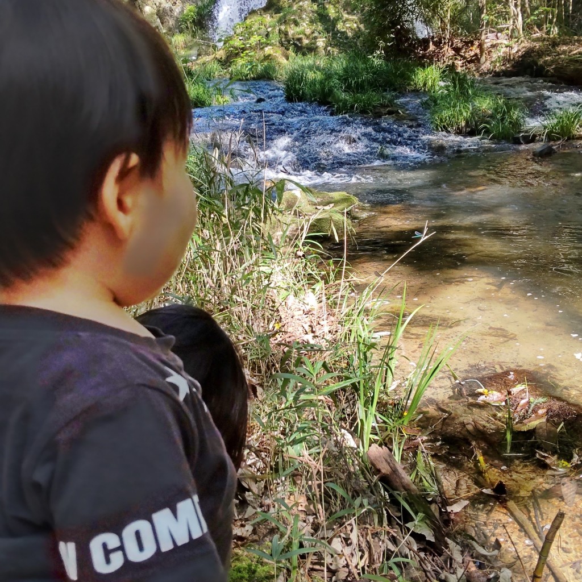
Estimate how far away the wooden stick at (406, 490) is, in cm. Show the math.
Edges: (369, 447), (445, 543)
Actual span ≈ 40.4 cm
Span in the image = sqrt((445 - 369)^2 + (543 - 447)^2) = 122 px
Focal length ≈ 590 px
Depth = focal length * actual span / span in the image = 590 * 40.4 / 122 = 195.4 cm
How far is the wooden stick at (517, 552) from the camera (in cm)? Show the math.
Edges: (504, 525), (529, 581)
Actual span ≈ 20.7 cm
Span in the image = sqrt((529 - 504)^2 + (581 - 525)^2) = 61 px
Depth = focal length * actual span / span in the image = 590 * 20.7 / 61 = 200.2 cm
